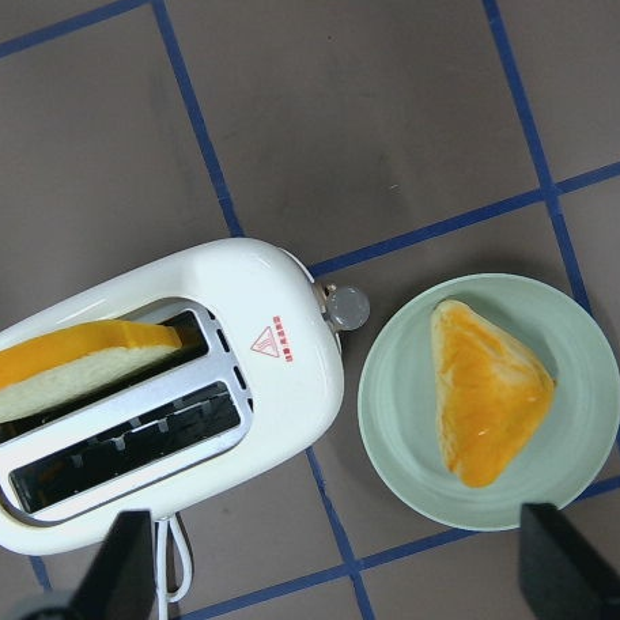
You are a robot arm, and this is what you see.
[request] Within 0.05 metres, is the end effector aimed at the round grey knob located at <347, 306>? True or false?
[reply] true
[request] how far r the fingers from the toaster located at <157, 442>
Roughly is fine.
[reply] approximately 24 centimetres
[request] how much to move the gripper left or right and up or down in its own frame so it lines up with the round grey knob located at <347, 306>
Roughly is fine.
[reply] 2 centimetres right, 3 centimetres up
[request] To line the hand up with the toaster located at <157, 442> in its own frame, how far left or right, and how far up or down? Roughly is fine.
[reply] 9 centimetres left, 6 centimetres down
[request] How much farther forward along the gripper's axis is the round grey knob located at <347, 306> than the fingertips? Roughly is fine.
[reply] approximately 19 centimetres
